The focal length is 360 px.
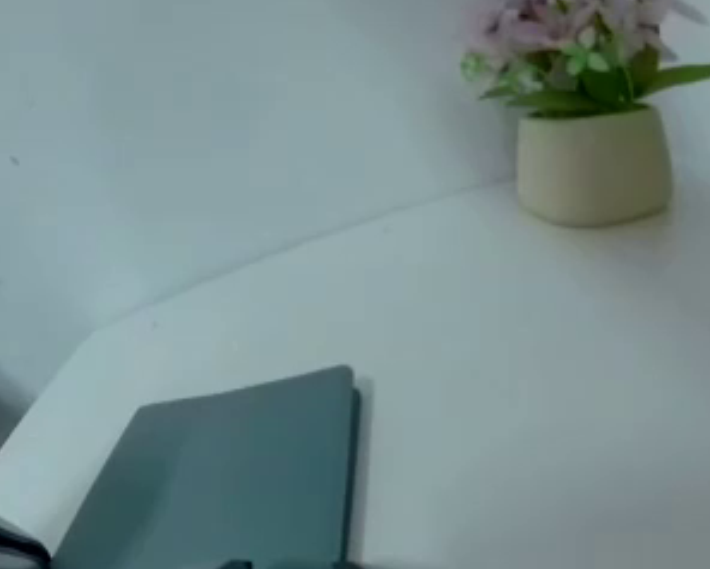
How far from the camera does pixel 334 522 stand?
11.2 cm

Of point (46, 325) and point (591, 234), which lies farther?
point (46, 325)

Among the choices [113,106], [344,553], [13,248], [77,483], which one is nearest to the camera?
[344,553]

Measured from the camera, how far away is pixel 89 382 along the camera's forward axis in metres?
0.303

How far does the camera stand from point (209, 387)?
22.5 cm

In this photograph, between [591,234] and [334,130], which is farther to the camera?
[334,130]

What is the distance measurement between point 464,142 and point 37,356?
0.713 meters

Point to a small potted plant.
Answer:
(593, 114)

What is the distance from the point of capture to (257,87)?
0.363 metres

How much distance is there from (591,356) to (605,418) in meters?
0.038

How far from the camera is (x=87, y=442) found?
20.8 centimetres

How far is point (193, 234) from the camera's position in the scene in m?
0.421

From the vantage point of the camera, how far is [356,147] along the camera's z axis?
397 millimetres

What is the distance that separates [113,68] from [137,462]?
410mm

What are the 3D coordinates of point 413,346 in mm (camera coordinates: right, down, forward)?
(33, 34, 202)

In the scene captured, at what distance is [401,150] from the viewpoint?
40.0 centimetres

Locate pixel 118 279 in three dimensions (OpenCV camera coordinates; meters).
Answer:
(-0.317, -0.020, 0.434)

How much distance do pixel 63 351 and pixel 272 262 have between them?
1.332 ft
